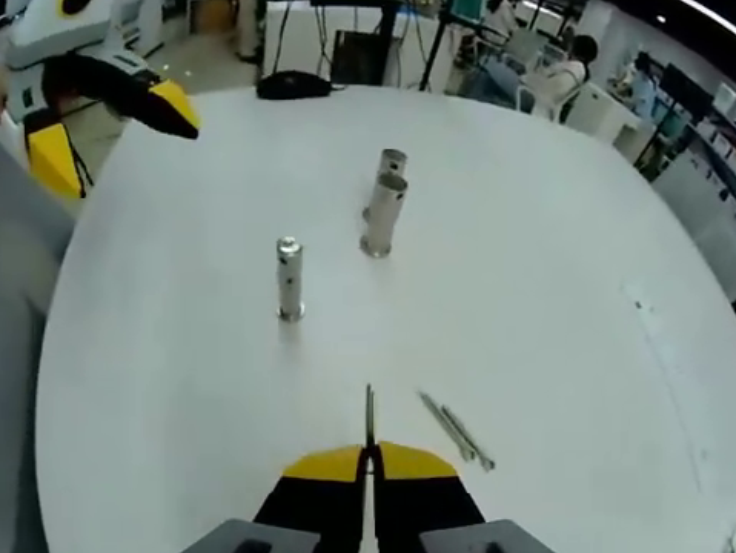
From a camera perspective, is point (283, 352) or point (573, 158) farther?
point (573, 158)

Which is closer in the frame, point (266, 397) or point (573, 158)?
point (266, 397)

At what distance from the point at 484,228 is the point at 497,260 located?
41 mm

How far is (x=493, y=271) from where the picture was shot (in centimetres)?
27.0

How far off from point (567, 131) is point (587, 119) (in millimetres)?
2690

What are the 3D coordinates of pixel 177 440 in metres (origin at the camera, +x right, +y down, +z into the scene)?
(-0.108, 0.090, 0.144)

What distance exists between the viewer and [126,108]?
0.136 m

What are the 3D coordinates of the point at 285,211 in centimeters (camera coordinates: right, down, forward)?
(-7.0, -5.6, 26.7)

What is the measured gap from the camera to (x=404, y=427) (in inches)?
6.93

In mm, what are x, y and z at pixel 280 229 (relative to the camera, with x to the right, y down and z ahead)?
(-70, -38, 253)

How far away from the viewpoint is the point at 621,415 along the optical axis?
0.661 ft

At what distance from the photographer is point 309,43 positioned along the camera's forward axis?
1523 mm

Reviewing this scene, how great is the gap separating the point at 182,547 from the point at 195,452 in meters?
0.059

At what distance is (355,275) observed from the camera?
0.238 metres

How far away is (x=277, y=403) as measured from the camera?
0.562ft

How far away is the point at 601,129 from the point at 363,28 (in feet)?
8.034

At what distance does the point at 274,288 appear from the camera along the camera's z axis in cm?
21.9

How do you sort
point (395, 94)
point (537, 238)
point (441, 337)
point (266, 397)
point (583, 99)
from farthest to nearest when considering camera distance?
point (583, 99) > point (395, 94) > point (537, 238) > point (441, 337) > point (266, 397)

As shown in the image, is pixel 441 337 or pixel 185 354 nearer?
pixel 185 354

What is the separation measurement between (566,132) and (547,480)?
76.2 centimetres

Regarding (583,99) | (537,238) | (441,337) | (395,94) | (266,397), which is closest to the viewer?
(266,397)

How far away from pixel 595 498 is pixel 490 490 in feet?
0.332

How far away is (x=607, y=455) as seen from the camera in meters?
0.178
